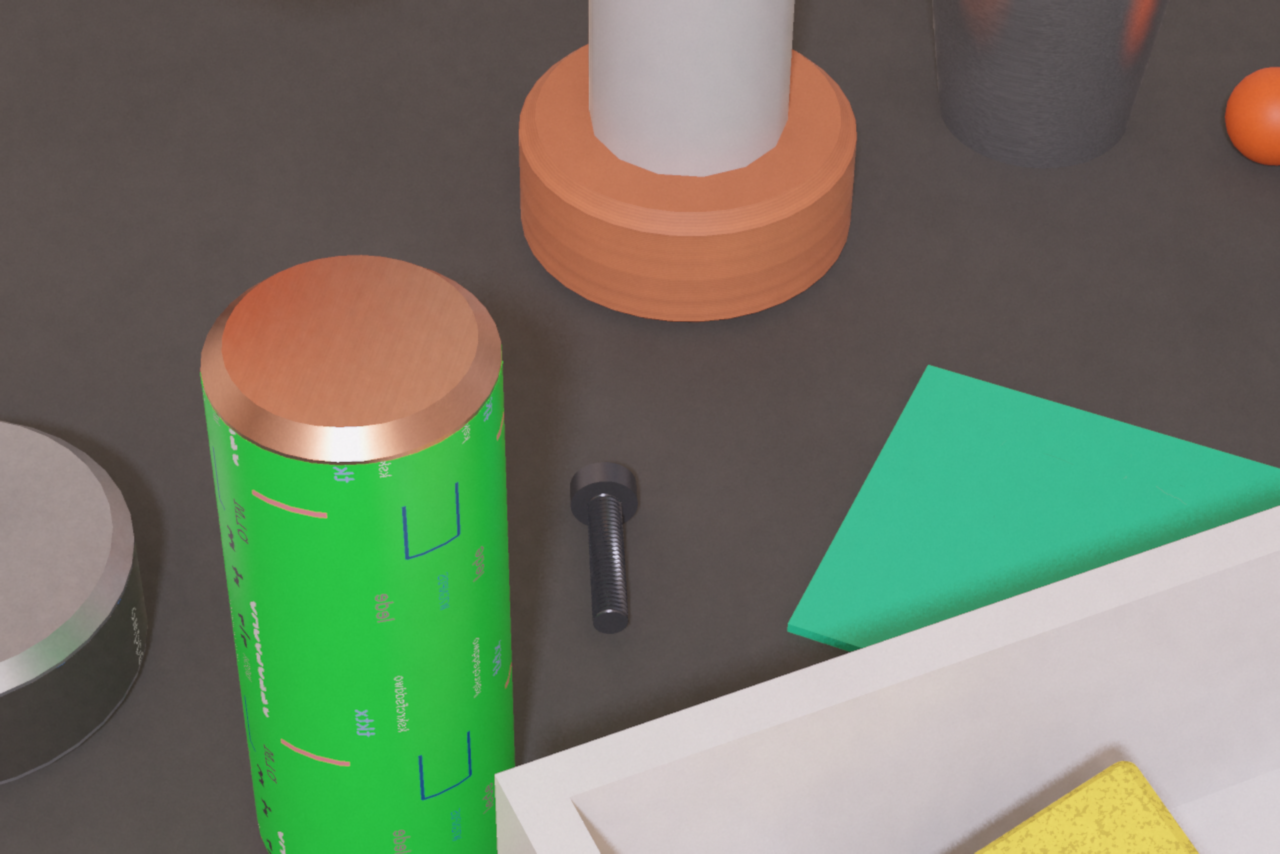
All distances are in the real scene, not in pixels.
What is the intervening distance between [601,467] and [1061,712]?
0.139 m

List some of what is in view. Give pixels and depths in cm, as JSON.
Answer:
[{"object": "bolt", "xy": [605, 518], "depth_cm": 66.1}]

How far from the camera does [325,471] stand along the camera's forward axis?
506mm

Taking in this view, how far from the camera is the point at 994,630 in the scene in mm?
551

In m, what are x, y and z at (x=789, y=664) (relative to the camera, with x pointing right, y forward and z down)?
(0.033, 0.645, 0.052)

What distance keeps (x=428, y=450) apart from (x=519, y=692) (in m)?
0.141

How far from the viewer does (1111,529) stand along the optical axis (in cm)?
67.2

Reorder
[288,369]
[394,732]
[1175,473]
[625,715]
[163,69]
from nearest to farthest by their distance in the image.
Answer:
[288,369] < [394,732] < [625,715] < [1175,473] < [163,69]

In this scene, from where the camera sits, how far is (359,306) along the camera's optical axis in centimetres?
52.7

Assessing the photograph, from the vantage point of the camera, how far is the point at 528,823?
1.698 feet

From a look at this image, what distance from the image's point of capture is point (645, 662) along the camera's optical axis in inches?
25.40

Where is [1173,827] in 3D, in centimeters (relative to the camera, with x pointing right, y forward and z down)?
(9.6, 53.1, 7.2)

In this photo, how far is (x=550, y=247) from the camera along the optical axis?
0.725m

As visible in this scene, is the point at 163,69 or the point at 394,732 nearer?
the point at 394,732

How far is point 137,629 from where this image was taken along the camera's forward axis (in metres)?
0.632

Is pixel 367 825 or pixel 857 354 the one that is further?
pixel 857 354

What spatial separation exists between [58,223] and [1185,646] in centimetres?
32.1

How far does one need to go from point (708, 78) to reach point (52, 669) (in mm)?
207
